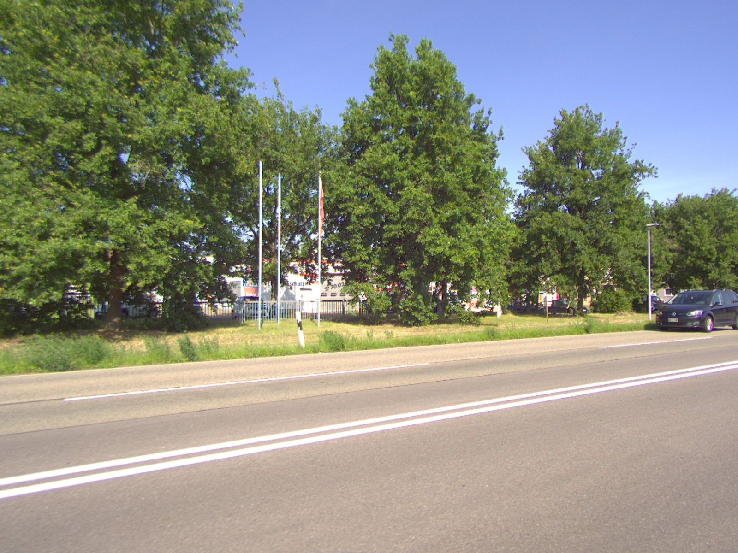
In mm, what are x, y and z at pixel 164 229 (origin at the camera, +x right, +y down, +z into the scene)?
(-6798, -1495, 14928)

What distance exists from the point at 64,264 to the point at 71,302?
7944 millimetres

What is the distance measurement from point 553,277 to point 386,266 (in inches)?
520

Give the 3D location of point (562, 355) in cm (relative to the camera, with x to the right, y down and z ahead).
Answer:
(424, 165, 1003)

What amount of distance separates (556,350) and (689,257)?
36.9 meters

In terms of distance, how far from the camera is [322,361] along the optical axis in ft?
30.4

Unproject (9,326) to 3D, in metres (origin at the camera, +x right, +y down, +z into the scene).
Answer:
(-13.12, 1.77, 16.21)

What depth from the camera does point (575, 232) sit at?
28712mm

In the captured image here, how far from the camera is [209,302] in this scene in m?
19.7

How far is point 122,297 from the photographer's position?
17.4 metres

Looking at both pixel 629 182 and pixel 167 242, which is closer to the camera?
pixel 167 242

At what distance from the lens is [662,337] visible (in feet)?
46.0

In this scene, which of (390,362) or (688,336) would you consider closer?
(390,362)

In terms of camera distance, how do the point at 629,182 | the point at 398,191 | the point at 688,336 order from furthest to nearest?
the point at 629,182 → the point at 398,191 → the point at 688,336

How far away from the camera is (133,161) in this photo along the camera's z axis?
13.6 m

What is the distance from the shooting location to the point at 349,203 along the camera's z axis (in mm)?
20949

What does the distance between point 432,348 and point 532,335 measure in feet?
17.4

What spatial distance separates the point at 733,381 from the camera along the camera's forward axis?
717cm

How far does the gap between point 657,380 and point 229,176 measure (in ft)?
58.8

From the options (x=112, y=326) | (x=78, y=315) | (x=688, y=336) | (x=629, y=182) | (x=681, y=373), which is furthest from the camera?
(x=629, y=182)

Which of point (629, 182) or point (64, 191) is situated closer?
point (64, 191)

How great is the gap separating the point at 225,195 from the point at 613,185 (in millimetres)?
23911

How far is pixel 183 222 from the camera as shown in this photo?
1443 centimetres
